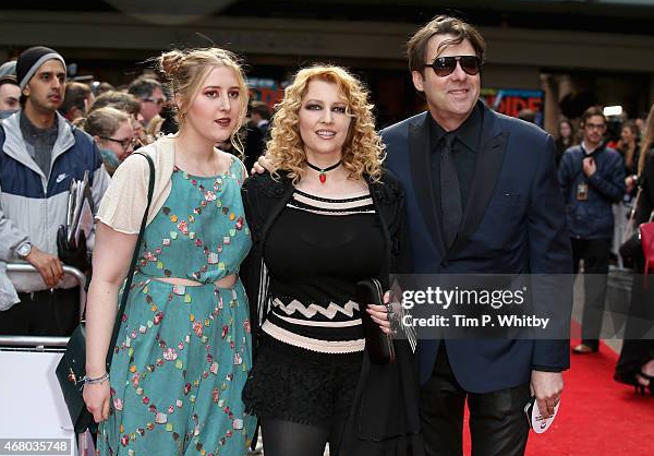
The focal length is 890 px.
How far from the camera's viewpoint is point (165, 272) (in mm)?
3171

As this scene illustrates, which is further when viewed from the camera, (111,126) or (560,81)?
(560,81)

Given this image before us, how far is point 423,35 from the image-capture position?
353 centimetres

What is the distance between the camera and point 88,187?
15.6ft

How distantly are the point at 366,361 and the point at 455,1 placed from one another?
60.8 ft

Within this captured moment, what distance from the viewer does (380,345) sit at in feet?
10.1

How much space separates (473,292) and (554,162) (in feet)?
1.93

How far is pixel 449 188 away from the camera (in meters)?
3.41

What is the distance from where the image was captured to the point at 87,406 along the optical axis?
10.3ft

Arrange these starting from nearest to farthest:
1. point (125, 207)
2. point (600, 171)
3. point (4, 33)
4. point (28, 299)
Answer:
point (125, 207)
point (28, 299)
point (600, 171)
point (4, 33)

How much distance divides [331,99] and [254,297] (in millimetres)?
790

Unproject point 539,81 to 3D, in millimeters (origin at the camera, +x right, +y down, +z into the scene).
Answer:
(5168, -3574, 21773)

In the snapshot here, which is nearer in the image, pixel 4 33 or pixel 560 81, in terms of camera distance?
pixel 4 33

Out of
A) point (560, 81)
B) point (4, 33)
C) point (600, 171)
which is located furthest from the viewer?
point (560, 81)

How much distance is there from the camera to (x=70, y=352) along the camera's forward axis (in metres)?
3.35

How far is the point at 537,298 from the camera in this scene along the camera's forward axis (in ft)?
11.0

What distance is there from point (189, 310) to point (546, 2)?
19048 millimetres

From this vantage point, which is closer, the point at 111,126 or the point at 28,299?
the point at 28,299

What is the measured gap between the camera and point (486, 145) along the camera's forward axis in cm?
340

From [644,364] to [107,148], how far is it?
4429 millimetres

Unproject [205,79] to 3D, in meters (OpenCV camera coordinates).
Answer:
(-0.44, -0.54, 3.25)

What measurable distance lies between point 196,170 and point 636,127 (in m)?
11.6

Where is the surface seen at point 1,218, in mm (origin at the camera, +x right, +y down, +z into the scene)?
(-1629, -46, 4477)
